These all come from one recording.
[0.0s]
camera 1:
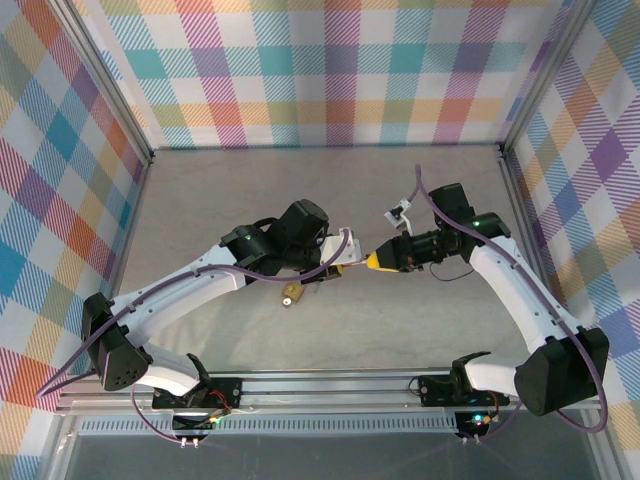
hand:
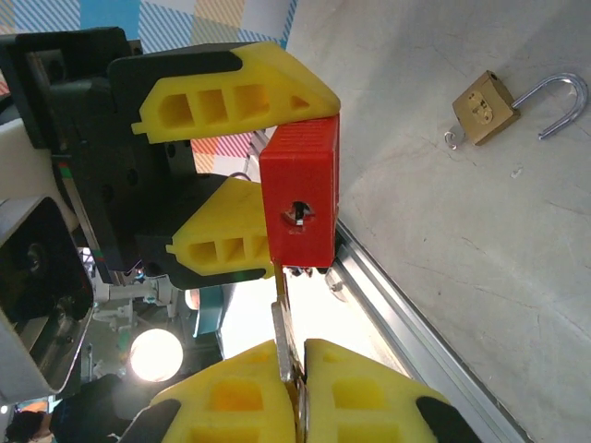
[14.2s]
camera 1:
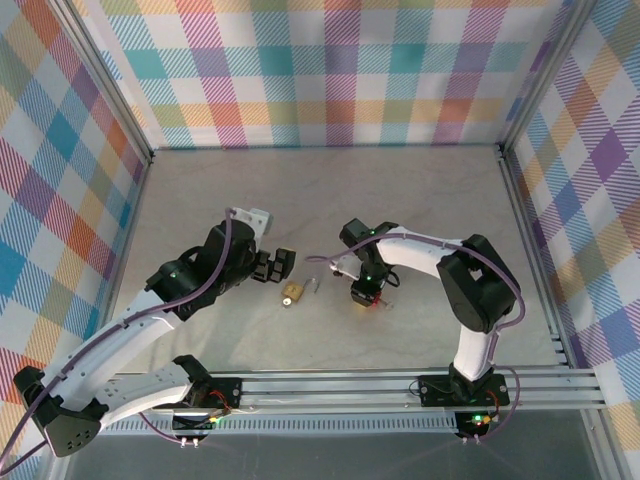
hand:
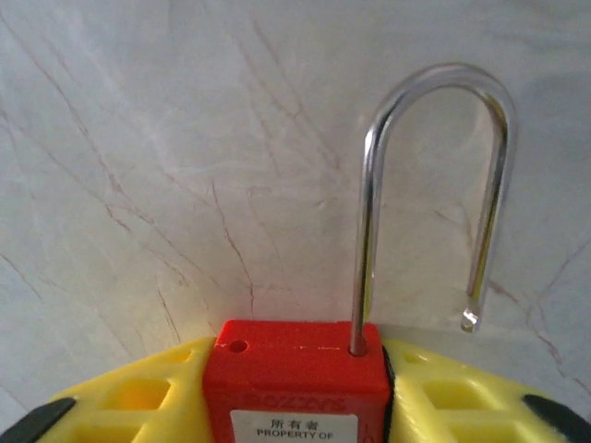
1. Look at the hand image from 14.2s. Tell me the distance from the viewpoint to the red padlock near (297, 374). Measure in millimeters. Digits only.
74
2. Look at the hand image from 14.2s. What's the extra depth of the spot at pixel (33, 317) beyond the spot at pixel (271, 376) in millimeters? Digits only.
25
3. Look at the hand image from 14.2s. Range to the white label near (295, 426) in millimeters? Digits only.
75
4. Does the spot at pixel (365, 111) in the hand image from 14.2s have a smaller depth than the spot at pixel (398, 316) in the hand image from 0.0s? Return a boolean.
True
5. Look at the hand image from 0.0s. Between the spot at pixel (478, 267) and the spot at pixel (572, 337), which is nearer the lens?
spot at pixel (572, 337)
